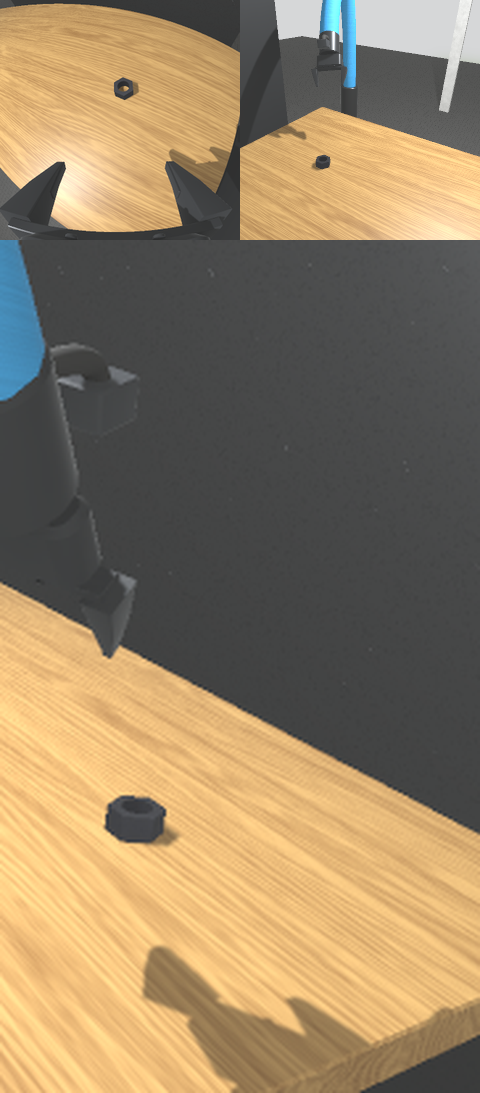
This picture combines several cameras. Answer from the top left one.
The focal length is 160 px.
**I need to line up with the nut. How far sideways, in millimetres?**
14 millimeters to the right

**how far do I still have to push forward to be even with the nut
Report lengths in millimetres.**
244 millimeters

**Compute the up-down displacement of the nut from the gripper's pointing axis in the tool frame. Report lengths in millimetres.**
18 millimeters up

